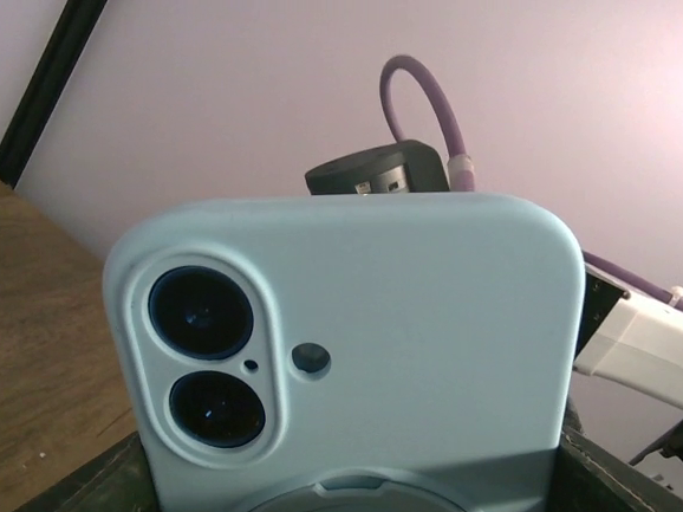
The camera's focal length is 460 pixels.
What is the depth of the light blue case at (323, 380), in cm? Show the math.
Actual size: about 7.1 cm
Endpoints: (127, 380), (567, 380)
Size in pixels = 567 - 127 = 440 px
Distance from the camera = focal length * actual size / size in pixels = 460 * 7.1 / 440 = 7.4 cm
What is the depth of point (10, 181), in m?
0.730
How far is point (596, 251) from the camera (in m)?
0.601
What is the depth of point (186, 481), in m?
0.080
